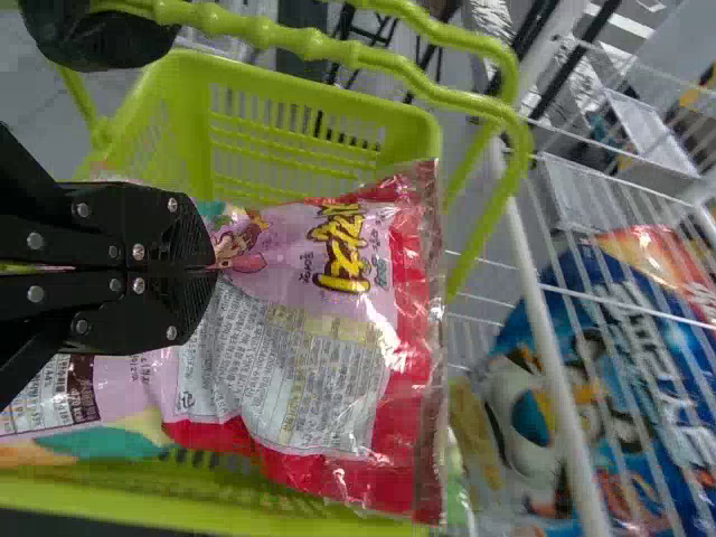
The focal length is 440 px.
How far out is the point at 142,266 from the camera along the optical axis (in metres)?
0.129

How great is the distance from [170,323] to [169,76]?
1.016 ft

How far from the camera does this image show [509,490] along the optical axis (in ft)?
1.380

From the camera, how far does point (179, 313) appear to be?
0.480 feet

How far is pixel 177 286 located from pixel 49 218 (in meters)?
0.049

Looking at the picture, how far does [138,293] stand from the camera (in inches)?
5.02

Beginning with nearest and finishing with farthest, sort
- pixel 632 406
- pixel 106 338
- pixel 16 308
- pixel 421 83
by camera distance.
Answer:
1. pixel 16 308
2. pixel 106 338
3. pixel 421 83
4. pixel 632 406

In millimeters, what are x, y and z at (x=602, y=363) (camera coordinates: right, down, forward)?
(214, 87, 392)

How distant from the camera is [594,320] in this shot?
40.7 cm

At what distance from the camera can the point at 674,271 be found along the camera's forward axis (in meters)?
0.401

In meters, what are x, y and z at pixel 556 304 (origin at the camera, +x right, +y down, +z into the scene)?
(0.192, 0.039, 0.437)

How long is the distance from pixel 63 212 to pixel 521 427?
429 mm

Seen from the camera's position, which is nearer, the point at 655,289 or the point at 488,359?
the point at 655,289

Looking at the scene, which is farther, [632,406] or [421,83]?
[632,406]

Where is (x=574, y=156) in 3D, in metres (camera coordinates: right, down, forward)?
(1.214, -0.633, 2.519)

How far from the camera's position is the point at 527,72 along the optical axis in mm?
357

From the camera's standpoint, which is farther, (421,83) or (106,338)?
(421,83)

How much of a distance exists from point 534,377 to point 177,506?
0.344 m

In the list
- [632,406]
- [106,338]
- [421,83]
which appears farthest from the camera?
[632,406]

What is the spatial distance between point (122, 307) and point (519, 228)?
0.284 metres

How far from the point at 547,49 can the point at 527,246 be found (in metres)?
0.161

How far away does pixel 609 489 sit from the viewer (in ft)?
1.154

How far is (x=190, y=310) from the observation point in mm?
152
